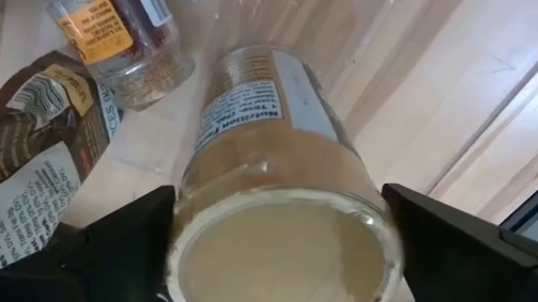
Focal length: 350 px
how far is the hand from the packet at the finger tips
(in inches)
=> 3.6
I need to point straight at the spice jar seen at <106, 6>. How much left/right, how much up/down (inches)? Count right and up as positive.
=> [-2.4, 2.3]
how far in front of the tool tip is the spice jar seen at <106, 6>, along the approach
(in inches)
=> 1.3
